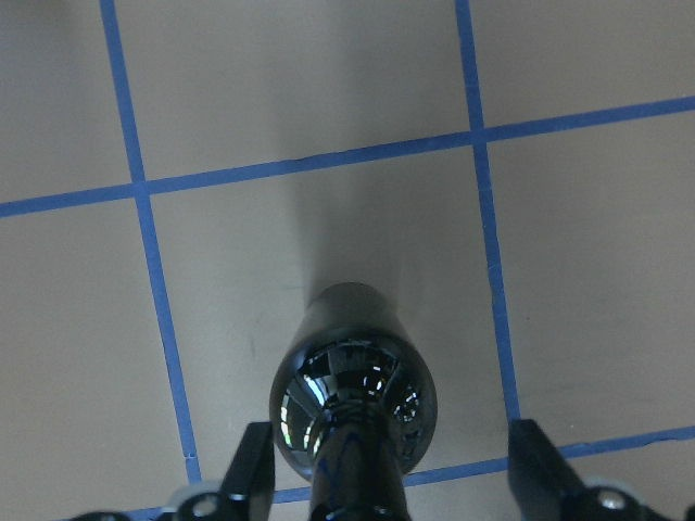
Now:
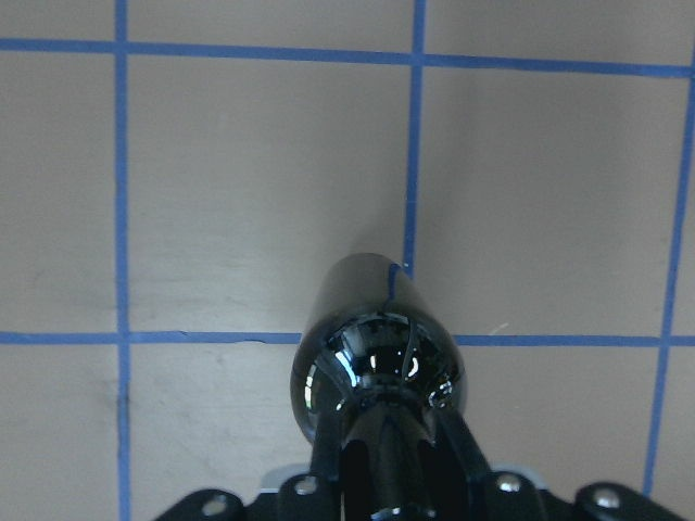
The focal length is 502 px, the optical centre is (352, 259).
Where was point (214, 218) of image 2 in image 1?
[605, 309]
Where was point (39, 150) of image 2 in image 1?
[404, 268]
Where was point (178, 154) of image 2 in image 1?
[558, 245]
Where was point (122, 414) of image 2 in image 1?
out of view
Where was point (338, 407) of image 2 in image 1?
moved
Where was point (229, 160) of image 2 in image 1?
[615, 240]
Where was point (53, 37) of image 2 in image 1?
[405, 140]
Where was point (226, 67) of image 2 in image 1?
[601, 137]
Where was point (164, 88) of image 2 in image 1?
[534, 173]
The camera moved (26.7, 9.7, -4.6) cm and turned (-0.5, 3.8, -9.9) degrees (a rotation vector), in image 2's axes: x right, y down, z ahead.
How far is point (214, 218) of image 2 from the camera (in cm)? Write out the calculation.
Match in image 1: (605, 309)
Lens distortion: small
Corrected for the turn = (605, 309) rotated by (0.5, -3.8, 9.9) degrees = (553, 342)
Shift in x = 553 − 214 = 339 px
Pixels from centre = 553 − 352 = 201 px
Depth = (focal length × move right − pixels from centre × move ahead) / shift = (502 × 26.7 − 201 × (-4.6)) / 339 = (13403.4 − (-924.6)) / 339 = 14328 / 339 = 42.3 cm
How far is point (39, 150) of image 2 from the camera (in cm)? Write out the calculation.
Match in image 1: (404, 268)
Lens distortion: small
Corrected for the turn = (404, 268) rotated by (0.5, -3.8, 9.9) degrees = (369, 270)
Shift in x = 369 − 39 = 330 px
Pixels from centre = 369 − 352 = 17 px
Depth = (focal length × move right − pixels from centre × move ahead) / shift = (502 × 26.7 − 17 × (-4.6)) / 330 = (13403.4 − (-78.2)) / 330 = 13481.6 / 330 = 40.9 cm
